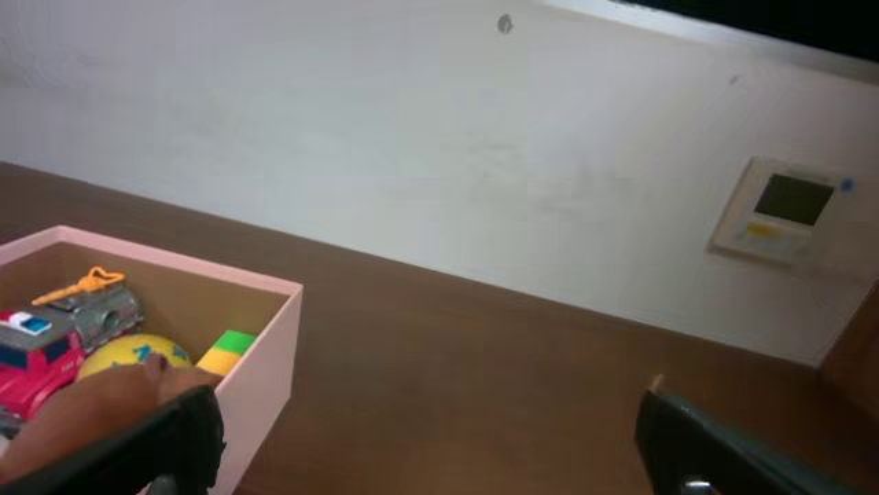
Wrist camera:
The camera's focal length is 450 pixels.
(1) Could you tell me how far to the left or right the box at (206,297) is from the fingers?
Solution: Should be 17.4cm left.
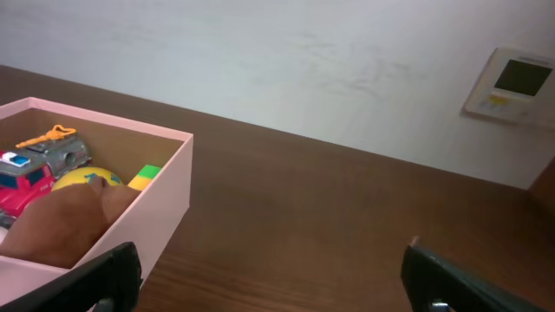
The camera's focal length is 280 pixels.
(2) Could you tell me how far to the left or right the brown plush is from the fingers?
Solution: Should be 15.1cm left.
